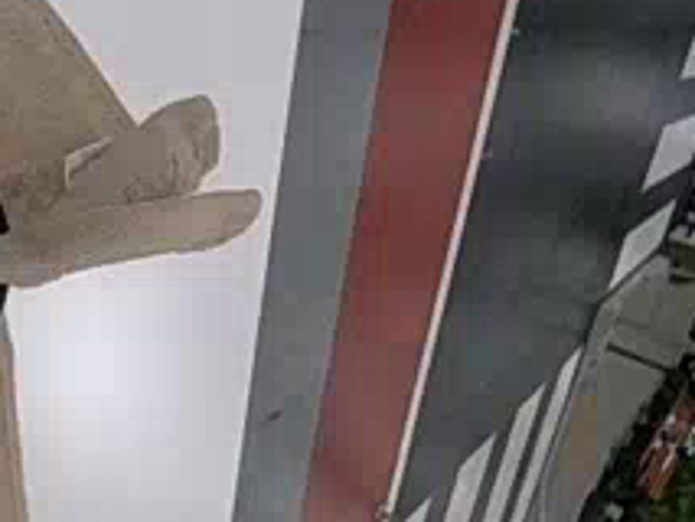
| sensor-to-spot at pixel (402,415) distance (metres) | 3.46 |
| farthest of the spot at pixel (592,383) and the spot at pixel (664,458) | spot at pixel (664,458) |
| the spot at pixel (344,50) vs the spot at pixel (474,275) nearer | spot at pixel (344,50) |
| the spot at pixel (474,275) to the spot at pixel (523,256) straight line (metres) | 0.65 |
